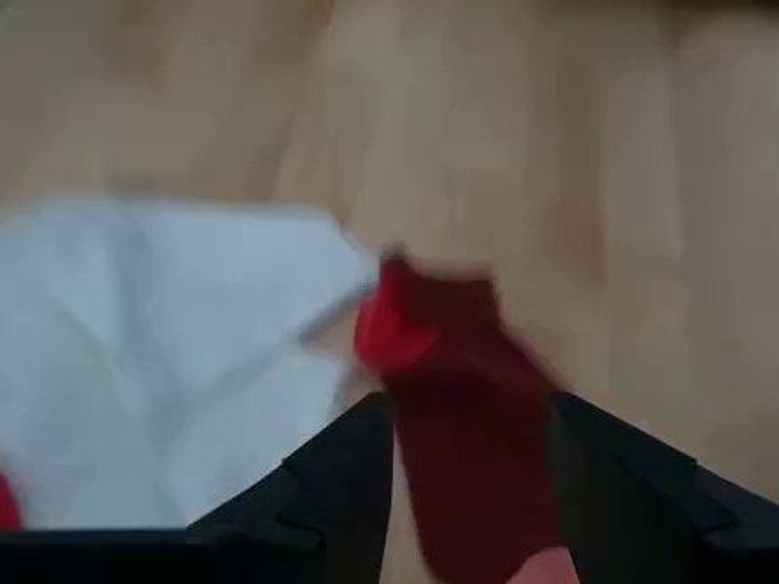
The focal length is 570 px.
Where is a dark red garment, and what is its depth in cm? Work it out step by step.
Location: (467, 384)
Edges: (425, 275), (520, 564)
Apparent span = √((520 − 425)² + (564 − 275)²) = 304 px
True span ≈ 13.1 cm
Distance from the camera = focal length × true span / apparent span = 570 × 13.1 / 304 = 24.6 cm
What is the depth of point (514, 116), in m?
0.330
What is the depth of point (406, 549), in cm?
21.7
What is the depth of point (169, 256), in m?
0.254
